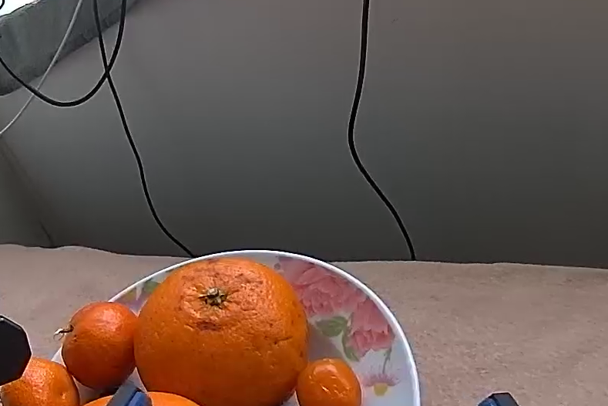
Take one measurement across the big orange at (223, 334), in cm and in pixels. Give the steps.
Real size ≈ 6.7 cm
Opposite edges: (147, 301), (301, 369)
Apparent size = √((301 - 147)² + (369 - 301)²) = 168 px
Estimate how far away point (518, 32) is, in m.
0.267
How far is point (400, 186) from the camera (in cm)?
37.6
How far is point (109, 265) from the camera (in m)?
0.318
